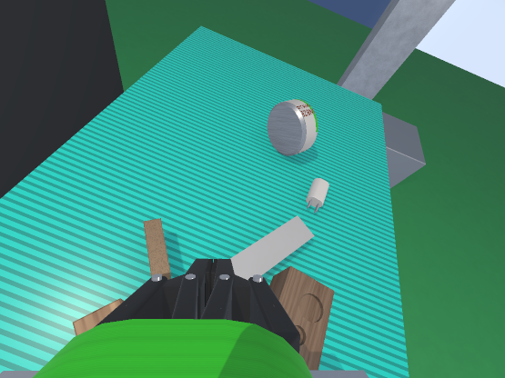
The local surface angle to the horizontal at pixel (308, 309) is 0°.
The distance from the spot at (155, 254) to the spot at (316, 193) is 24 centimeters.
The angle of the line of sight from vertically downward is 38°.
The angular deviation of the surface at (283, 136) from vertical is 0°.
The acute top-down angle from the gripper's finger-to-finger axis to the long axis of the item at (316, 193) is 63°.
